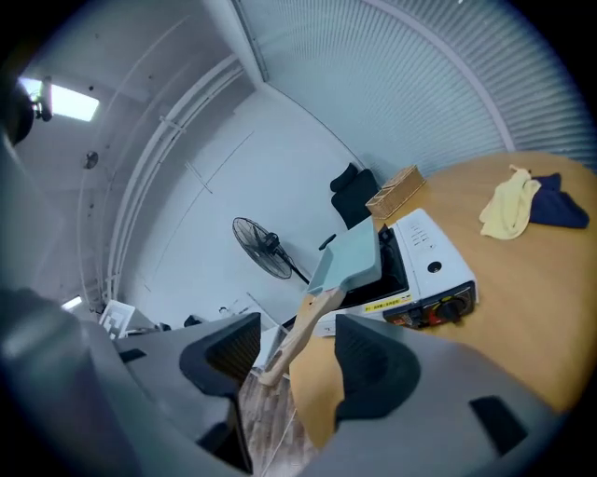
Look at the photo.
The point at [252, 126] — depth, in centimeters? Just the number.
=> 132.6
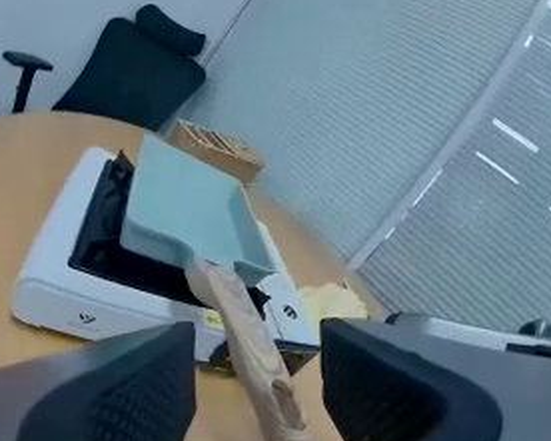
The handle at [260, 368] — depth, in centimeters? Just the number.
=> 14.7
